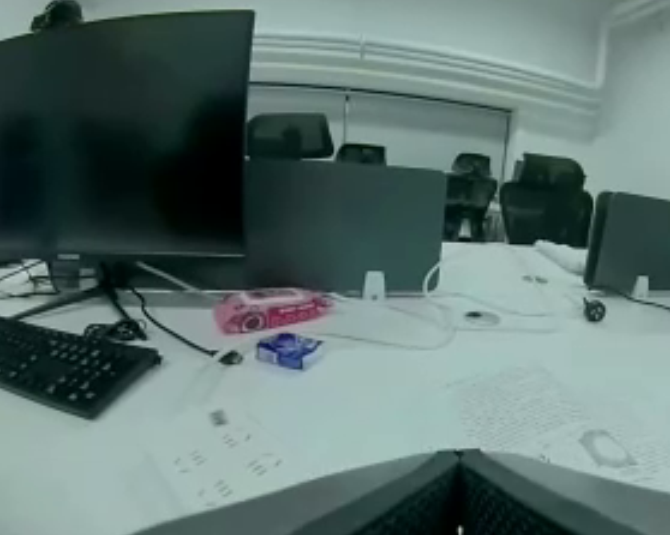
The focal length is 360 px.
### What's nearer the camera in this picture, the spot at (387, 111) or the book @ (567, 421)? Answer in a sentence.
In the comparison between the spot at (387, 111) and the book @ (567, 421), the closer to the camera is the book @ (567, 421).

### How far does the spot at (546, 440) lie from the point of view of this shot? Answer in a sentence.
The spot at (546, 440) lies at roughly 28.9 cm from the camera.

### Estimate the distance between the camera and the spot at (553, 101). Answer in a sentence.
The spot at (553, 101) lies at roughly 310.3 cm from the camera.

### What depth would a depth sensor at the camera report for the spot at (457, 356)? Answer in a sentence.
The camera depth at the spot at (457, 356) is 47.4 cm.

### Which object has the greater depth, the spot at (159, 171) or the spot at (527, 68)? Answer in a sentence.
For the spot at (159, 171) versus the spot at (527, 68), the deeper object is the spot at (527, 68).

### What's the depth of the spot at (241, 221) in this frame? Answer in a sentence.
Measured from the camera, the spot at (241, 221) is 55.5 cm away.

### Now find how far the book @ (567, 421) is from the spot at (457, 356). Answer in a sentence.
The direct distance between the spot at (457, 356) and the book @ (567, 421) works out to 18.5 cm.

